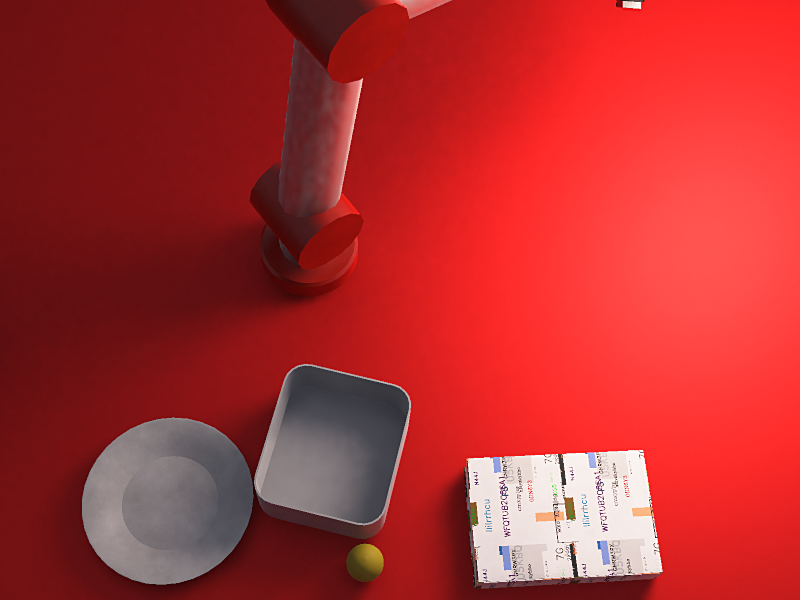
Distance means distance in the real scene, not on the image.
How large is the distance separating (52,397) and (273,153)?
0.441m

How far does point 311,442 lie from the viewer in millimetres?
1335

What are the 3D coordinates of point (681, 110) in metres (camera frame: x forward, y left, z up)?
(1.570, -0.403, 0.271)

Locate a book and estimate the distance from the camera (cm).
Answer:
[560,519], 127.4 cm

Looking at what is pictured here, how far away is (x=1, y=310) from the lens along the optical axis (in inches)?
54.99

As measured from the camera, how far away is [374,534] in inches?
50.73

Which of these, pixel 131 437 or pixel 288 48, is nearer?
pixel 131 437

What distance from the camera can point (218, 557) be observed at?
1.255 meters

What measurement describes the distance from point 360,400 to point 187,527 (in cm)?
25.6

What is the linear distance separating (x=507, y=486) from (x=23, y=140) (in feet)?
2.650

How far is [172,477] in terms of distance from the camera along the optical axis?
4.295 ft

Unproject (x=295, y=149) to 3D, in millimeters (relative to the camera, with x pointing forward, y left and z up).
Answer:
(1196, 114, 164)

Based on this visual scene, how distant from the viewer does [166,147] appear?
4.953 ft

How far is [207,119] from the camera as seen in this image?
1.532m

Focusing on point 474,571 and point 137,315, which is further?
point 137,315

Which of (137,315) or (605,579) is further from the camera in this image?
(137,315)

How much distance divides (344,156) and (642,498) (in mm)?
528

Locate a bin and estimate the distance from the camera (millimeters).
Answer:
[333,451], 1332 millimeters

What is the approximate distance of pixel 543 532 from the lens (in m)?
1.266
